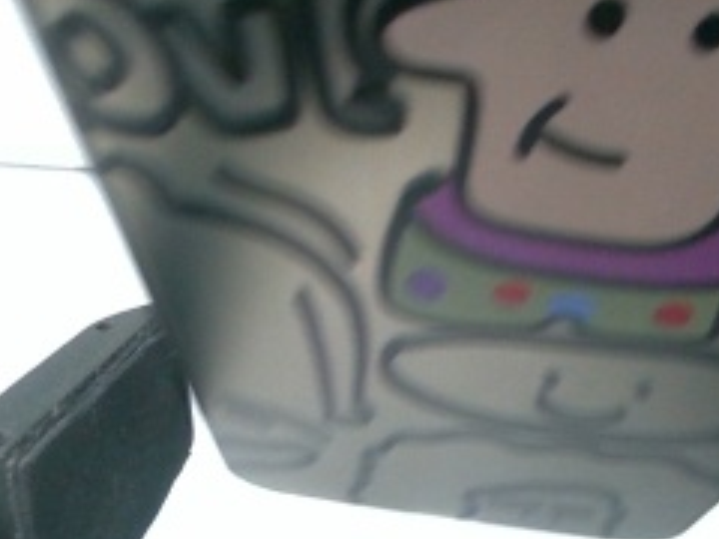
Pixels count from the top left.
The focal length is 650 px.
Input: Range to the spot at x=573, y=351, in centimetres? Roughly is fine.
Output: 6 centimetres
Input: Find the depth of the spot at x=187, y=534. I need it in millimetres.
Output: 177 millimetres
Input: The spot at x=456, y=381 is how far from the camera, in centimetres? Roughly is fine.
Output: 7 centimetres
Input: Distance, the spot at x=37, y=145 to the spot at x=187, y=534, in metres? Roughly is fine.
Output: 0.17 metres
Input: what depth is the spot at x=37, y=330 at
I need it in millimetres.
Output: 221 millimetres
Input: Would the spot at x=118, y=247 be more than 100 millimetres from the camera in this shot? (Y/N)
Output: Y
